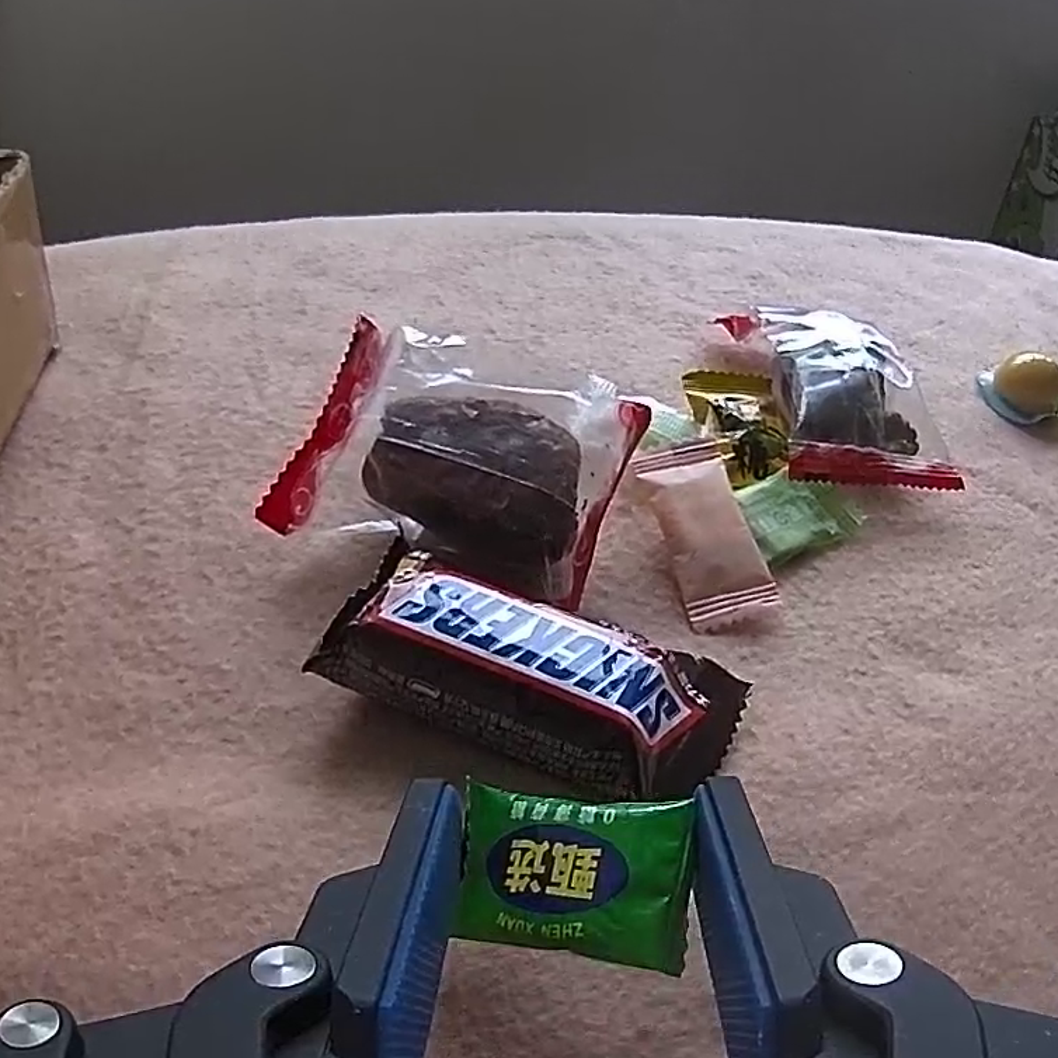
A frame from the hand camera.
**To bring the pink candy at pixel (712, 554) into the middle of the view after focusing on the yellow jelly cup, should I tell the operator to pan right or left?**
Left.

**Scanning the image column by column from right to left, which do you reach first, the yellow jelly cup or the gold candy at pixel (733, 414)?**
The yellow jelly cup.

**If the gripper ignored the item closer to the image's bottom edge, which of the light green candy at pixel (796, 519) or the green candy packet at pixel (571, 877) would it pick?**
The light green candy.

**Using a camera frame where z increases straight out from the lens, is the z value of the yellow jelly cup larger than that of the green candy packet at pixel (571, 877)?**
Yes.

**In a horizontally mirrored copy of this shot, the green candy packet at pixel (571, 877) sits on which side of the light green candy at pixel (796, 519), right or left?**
Right.

